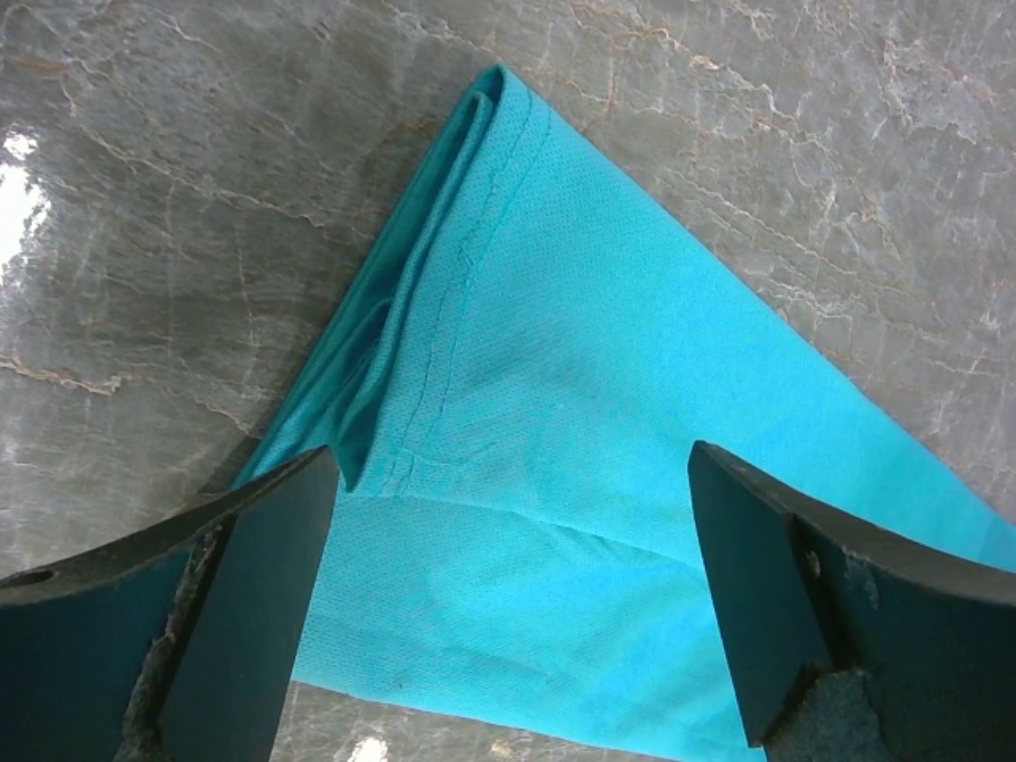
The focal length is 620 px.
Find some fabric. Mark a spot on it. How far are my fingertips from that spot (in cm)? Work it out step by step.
Where the fingertips would meet: at (509, 461), depth ≈ 14.9 cm
Fabric: at (534, 345), depth ≈ 19.4 cm
Forward = object depth - fingertip depth = 19.4 - 14.9 = 4.5 cm
Right of the fingertips ≈ 0.7 cm
Down from the fingertips ≈ -3.0 cm
Distance = sqrt(forward^2 + right^2 + down^2) = sqrt(4.5^2 + 0.7^2 + (-3.0)^2) = 5.5 cm
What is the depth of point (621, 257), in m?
0.21
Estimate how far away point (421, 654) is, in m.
0.22
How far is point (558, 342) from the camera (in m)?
0.20
